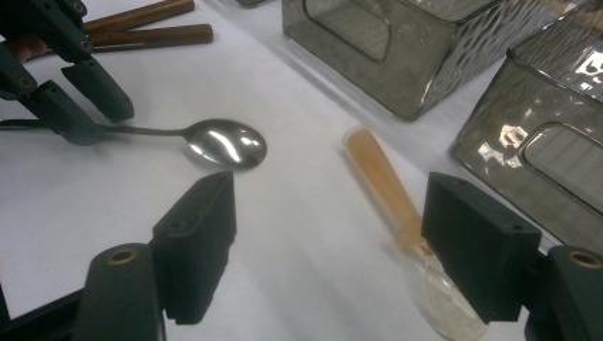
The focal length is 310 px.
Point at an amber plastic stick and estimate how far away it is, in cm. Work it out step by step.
Pixel: (369, 158)
Edges: (374, 192), (399, 179)
Span in the image = √((399 − 374)² + (192 − 179)²) = 28 px
True span ≈ 1.6 cm
Distance from the camera = focal length × true span ÷ span in the image = 310 × 1.6 ÷ 28 = 17.7 cm
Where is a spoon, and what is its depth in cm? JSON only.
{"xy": [221, 138], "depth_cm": 19.8}
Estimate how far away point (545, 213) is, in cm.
16.9
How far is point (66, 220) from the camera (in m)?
0.17
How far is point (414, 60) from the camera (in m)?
0.19
